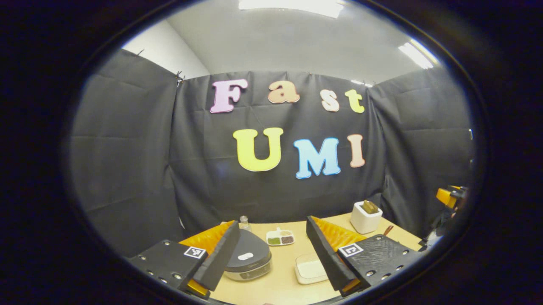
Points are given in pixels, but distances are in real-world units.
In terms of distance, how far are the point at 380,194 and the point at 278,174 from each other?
103.1 centimetres

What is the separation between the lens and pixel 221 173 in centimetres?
95.8

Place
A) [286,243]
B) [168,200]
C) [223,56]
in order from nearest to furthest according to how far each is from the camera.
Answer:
[286,243]
[168,200]
[223,56]

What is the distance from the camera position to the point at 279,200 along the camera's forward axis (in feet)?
3.238

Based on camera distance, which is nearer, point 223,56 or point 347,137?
point 347,137

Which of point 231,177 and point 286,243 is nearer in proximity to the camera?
point 286,243

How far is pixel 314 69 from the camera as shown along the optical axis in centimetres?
211.1

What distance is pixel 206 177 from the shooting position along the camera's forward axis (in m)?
0.938

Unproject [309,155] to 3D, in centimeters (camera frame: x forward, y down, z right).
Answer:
(100.7, 0.0, 28.2)

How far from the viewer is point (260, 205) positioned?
0.976 m

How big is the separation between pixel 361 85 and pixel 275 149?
125.0 cm

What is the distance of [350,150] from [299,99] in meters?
0.656

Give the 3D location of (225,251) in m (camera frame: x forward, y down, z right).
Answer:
(0.084, 0.096, -0.041)

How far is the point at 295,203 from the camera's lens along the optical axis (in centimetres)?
99.6

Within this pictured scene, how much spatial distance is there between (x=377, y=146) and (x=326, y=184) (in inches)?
27.56

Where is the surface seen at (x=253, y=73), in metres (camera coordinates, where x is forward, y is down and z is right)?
(0.992, -0.827, -0.170)

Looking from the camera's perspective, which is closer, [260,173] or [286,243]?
[286,243]

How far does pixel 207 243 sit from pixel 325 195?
3.590ft

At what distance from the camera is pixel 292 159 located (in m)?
0.999

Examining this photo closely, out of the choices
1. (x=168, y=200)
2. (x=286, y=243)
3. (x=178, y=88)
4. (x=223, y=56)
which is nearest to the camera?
(x=286, y=243)

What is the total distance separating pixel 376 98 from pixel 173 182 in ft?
6.840

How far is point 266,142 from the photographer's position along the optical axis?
99.1 cm

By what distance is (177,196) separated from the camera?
842 millimetres
